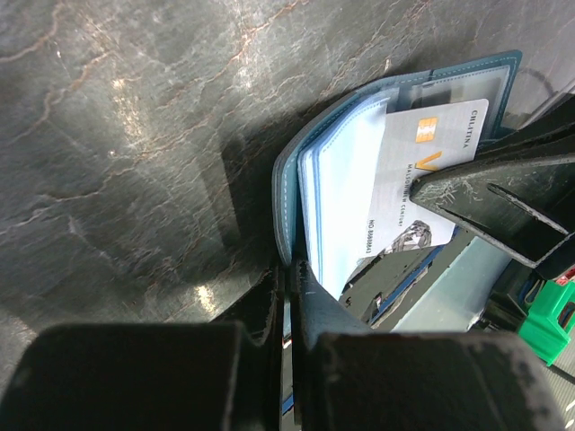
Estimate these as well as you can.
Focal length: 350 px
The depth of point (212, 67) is 0.093 meters.
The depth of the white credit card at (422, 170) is 0.164 meters.
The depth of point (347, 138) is 0.123 meters.
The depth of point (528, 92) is 0.313 meters.
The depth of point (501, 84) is 0.167 meters.
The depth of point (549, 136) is 0.166 meters.
